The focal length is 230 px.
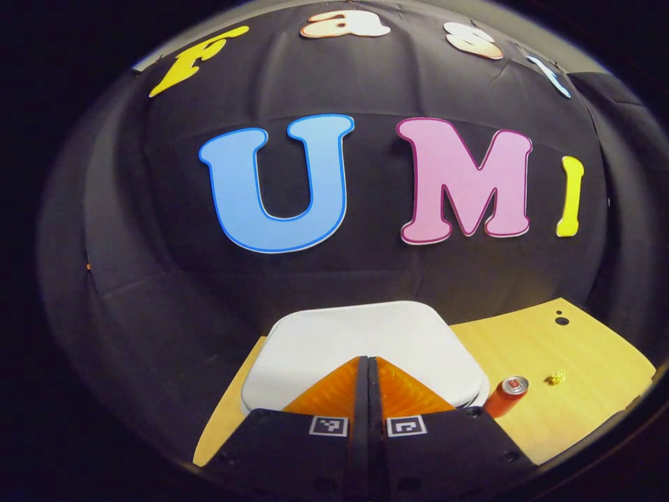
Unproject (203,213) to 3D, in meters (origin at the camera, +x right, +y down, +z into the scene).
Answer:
(-0.310, -0.099, 0.453)

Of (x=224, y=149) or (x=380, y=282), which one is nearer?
(x=224, y=149)

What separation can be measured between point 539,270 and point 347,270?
0.602 meters

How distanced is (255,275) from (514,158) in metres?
0.713

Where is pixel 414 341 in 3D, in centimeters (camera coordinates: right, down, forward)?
(8.0, 10.5, 19.9)

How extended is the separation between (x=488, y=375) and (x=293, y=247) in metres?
0.588

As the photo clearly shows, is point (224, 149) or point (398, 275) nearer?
point (224, 149)

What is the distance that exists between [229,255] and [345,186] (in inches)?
12.77

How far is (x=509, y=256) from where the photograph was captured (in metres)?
0.464

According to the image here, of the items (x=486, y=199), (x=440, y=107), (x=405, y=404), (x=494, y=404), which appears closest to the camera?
(x=405, y=404)

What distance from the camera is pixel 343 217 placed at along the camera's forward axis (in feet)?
1.487

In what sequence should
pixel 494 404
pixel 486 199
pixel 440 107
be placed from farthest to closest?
pixel 486 199
pixel 440 107
pixel 494 404

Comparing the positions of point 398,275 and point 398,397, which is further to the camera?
point 398,275

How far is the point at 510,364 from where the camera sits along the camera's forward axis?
36.9 centimetres

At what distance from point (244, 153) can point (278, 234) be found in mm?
213

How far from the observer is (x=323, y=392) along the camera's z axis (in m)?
0.097

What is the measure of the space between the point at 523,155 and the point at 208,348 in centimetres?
118.7

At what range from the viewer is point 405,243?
47.5cm

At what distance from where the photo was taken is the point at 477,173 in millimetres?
389

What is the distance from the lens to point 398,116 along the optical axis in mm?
370

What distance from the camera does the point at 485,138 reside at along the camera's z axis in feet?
1.176

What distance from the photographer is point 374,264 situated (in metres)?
0.501

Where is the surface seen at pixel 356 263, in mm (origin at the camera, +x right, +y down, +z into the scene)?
(49, 33, 502)
